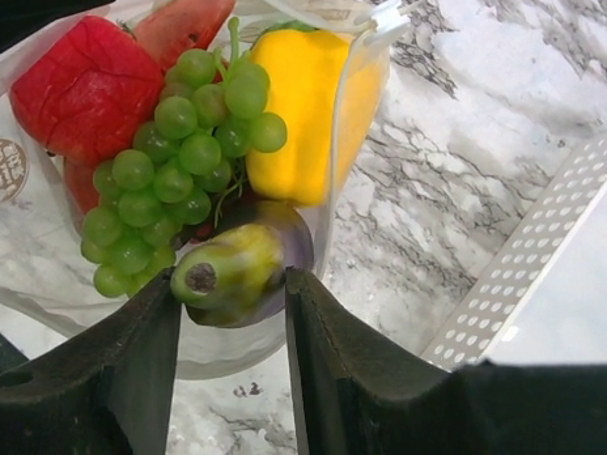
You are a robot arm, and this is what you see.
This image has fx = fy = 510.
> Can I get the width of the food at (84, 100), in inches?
Approximately 2.4 in
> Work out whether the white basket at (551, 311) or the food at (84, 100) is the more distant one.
The white basket
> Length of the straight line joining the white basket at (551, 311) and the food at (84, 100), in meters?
Approximately 0.401 m
